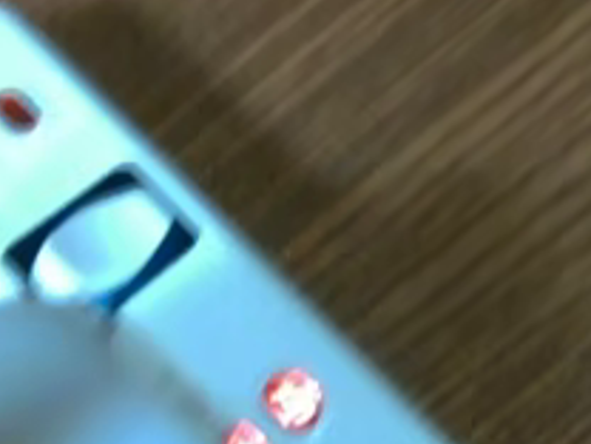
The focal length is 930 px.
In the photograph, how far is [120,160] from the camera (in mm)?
128

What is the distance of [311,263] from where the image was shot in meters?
0.135

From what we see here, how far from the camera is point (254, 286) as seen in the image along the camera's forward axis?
11.9 centimetres

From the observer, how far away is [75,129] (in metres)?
0.130

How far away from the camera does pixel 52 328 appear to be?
0.087 m

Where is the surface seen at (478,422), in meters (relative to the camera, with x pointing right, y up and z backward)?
(0.025, -0.028, -0.123)

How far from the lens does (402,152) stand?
5.33 inches

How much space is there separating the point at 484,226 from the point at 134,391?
6.5cm

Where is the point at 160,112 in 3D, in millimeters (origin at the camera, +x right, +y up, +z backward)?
(-20, 17, -147)

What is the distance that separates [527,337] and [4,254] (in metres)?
0.070

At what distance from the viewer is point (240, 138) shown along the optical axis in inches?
5.60

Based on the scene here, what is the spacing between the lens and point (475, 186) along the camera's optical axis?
0.432ft

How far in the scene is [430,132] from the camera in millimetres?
135

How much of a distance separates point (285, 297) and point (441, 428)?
29mm

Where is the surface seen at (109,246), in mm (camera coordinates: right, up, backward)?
(-24, -3, -121)
